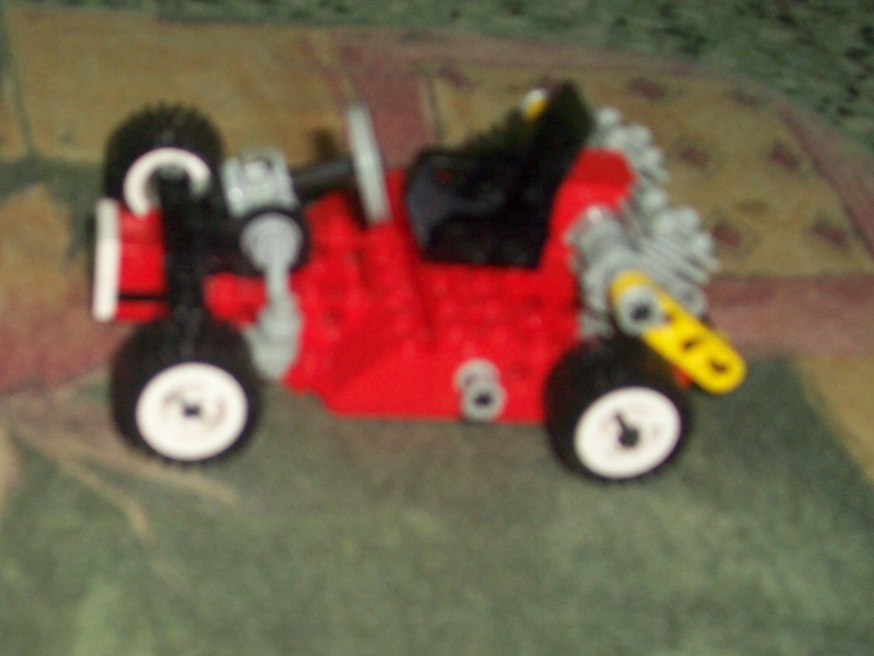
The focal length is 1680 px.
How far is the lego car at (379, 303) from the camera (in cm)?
29.9
